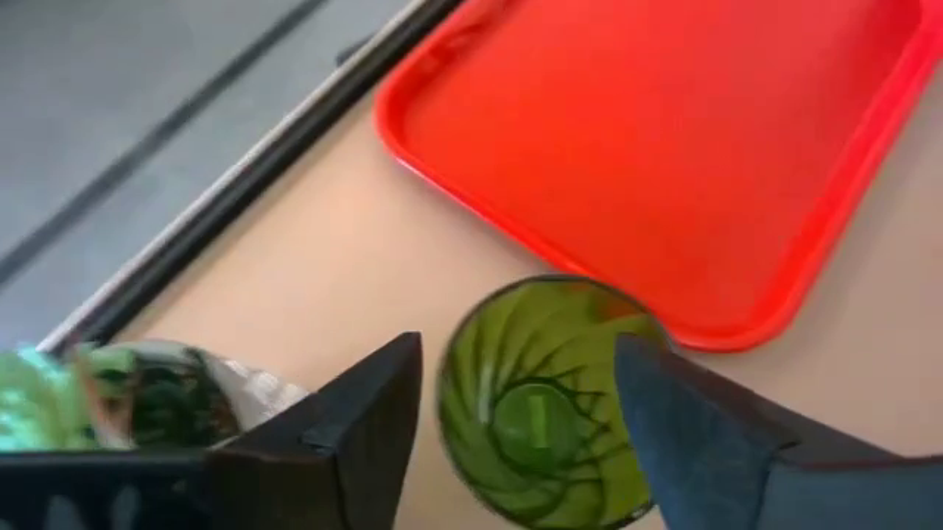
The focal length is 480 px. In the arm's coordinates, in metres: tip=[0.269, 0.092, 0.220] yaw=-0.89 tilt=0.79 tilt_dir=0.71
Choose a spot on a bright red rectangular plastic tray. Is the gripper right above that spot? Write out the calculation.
Bright red rectangular plastic tray: pixel (659, 131)
Where the gripper would land: (509, 404)
Error right in the picture ≈ 0.134 m
Error up in the picture ≈ 0.242 m
Picture right, in the arm's axes = (cos(yaw), sin(yaw)) = (cos(-0.89), sin(-0.89)) = (0.629, -0.777)
Picture up, in the arm's axes = (-sin(yaw), cos(yaw)) = (0.777, 0.629)
Move = error right × picture right + error up × picture up = 0.134 × (0.629, -0.777) + 0.242 × (0.777, 0.629) = (0.272, 0.048) m
Goal = tip + move = (0.269, 0.092) + (0.272, 0.048) = (0.541, 0.140) m
Distance to move = √(0.272² + 0.048²) = 0.276 m
Lined up (within 0.02 m)? 0.276 ≥ 0.02, so no
